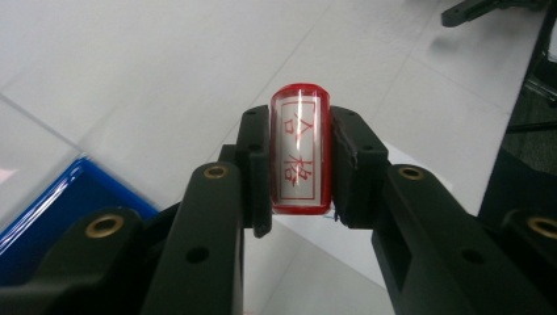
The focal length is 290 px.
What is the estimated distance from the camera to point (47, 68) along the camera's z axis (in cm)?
22.9

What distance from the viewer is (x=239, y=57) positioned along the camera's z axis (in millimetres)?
253

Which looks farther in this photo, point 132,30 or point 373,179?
point 132,30

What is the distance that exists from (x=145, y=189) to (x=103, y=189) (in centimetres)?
2.6

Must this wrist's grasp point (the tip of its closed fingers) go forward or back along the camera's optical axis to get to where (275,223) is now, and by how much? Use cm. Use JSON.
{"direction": "forward", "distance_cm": 9.9}

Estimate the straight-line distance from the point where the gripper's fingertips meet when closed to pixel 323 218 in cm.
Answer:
11.8

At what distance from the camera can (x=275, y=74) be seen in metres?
0.250

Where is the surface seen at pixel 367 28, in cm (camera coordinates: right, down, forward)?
(8.8, -12.8, 28.1)

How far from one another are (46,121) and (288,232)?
20.0 centimetres

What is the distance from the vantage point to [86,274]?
49mm

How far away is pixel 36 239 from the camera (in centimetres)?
17.5

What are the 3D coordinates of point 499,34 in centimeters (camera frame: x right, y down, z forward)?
(23.5, -13.1, 30.1)

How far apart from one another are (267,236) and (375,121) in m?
0.133

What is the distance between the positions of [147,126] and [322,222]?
0.153 meters

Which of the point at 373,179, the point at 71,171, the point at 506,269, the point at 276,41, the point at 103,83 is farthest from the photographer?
the point at 276,41

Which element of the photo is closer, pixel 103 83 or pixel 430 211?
pixel 430 211

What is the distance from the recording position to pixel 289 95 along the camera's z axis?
0.104 metres

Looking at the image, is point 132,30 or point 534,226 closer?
point 534,226

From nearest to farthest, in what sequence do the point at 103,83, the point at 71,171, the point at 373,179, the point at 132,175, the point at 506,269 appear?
the point at 506,269 < the point at 373,179 < the point at 71,171 < the point at 132,175 < the point at 103,83

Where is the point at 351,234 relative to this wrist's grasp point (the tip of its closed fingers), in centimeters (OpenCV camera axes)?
(4.9, 6.1, 10.2)

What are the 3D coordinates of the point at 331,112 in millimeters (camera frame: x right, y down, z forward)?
(20, -17, 109)

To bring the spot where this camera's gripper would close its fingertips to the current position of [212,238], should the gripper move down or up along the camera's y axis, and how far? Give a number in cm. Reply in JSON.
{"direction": "down", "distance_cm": 2.1}

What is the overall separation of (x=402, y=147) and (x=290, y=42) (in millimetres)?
137

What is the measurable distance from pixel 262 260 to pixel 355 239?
0.228ft

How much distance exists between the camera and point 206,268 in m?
0.051

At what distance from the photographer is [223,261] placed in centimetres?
5.2

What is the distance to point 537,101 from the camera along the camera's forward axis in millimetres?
1052
